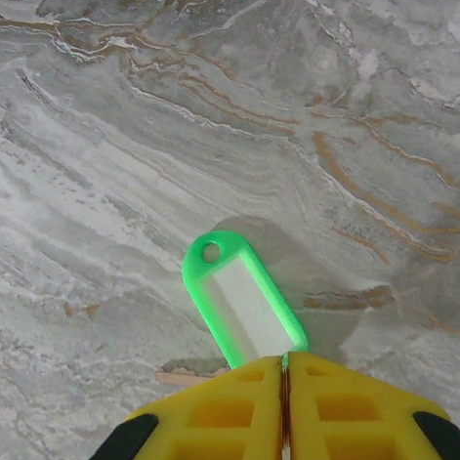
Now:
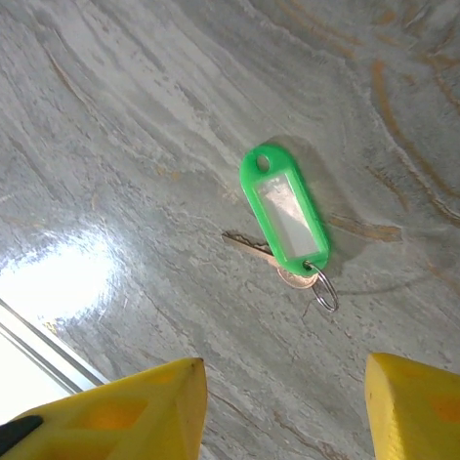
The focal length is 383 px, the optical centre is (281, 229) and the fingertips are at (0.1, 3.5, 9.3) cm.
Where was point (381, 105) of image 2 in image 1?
[331, 167]
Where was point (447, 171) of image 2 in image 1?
[412, 209]
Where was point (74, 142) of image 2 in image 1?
out of view
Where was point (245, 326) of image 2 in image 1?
out of view
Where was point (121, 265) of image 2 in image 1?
out of view
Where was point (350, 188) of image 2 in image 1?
[320, 256]
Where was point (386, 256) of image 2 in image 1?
[383, 327]
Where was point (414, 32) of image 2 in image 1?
[342, 106]
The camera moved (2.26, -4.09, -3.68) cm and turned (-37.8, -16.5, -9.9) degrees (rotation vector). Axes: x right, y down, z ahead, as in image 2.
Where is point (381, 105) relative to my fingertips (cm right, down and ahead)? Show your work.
Match in image 1: (331, 167)
Lens distortion: small
With the camera's turn undone = (331, 167) rotated by (37.8, 16.5, 9.9) degrees = (558, -183)
Parallax in y = -183 - 105 = -288 px
Pixels from centre = -183 - 229 = -412 px
Depth = (focal length * move down - pixels from centre * move ahead) / parallax = (383 * (-4.09) - (-412) * (-3.68)) / (-288) = (-1566.47 - 1516.16) / (-288) = -3082.63 / (-288) = 10.7 cm
Right of the camera = (x - centre x) * depth / focal length = (381 - 281) * 10.7 / 383 = 2.8 cm
Down from the camera = (y - centre y) * depth / focal length = (105 - 229) * 10.7 / 383 = -3.5 cm
Offset = (right, down, depth) - fingertips = (2.8, -3.5, 10.7) - (0.1, 3.5, 9.3) = (2.7, -7.0, 1.4) cm
Between the fingers? no
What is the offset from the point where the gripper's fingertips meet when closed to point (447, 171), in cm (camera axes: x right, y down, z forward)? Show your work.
Match in image 1: (412, 209)
Lens distortion: small
With the camera's turn undone = (412, 209) rotated by (37.8, 16.5, 9.9) degrees = (661, -86)
Parallax in y = -86 - 171 = -257 px
Pixels from centre = -86 - 229 = -315 px
Depth = (focal length * move down - pixels from centre * move ahead) / parallax = (383 * (-4.09) - (-315) * (-3.68)) / (-257) = (-1566.47 - 1159.2) / (-257) = -2725.67 / (-257) = 10.6 cm
Right of the camera = (x - centre x) * depth / focal length = (447 - 281) * 10.6 / 383 = 4.6 cm
Down from the camera = (y - centre y) * depth / focal length = (171 - 229) * 10.6 / 383 = -1.6 cm
Offset = (right, down, depth) - fingertips = (4.6, -1.6, 10.6) - (0.1, 3.5, 9.3) = (4.5, -5.1, 1.3) cm
Between the fingers? no
